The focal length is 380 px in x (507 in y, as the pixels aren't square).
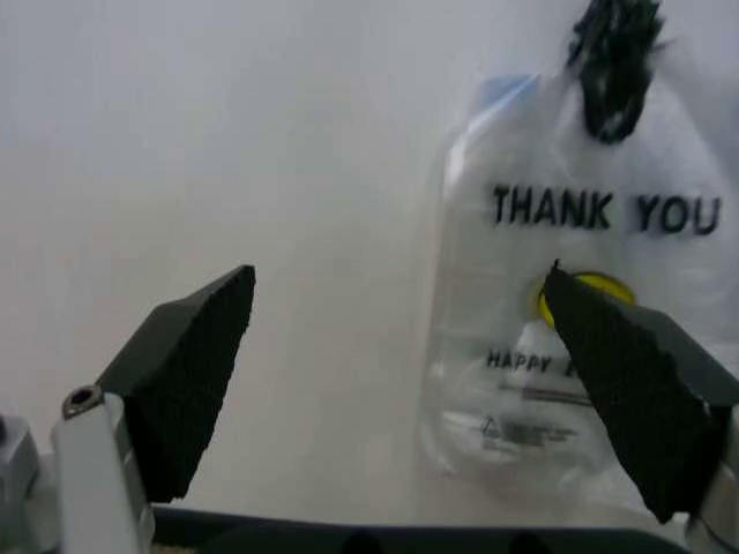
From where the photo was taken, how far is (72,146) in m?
0.43

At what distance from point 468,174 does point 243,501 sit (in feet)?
1.53

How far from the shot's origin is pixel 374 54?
1.339 ft

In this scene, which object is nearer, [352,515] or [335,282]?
[335,282]

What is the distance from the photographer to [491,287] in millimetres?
441

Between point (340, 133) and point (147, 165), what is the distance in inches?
8.96

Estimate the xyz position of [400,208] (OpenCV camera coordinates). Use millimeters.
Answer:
(38, -63, 449)

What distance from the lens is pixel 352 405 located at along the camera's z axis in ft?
1.68

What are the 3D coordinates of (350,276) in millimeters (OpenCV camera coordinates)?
(-22, -2, 468)

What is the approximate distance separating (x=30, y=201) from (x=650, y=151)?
711 mm

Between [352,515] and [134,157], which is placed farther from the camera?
[352,515]

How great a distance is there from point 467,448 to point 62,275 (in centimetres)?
53.3

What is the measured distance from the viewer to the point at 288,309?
18.84 inches

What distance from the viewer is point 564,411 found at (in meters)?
0.46

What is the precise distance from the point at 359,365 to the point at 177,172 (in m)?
0.28

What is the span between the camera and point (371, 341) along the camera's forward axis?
1.607ft

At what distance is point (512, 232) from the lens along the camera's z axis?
16.84 inches

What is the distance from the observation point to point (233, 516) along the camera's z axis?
0.56 metres

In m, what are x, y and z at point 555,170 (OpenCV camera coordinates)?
(0.207, -0.090, 0.413)

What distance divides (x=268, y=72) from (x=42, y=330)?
0.39 metres

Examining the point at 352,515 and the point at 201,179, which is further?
the point at 352,515
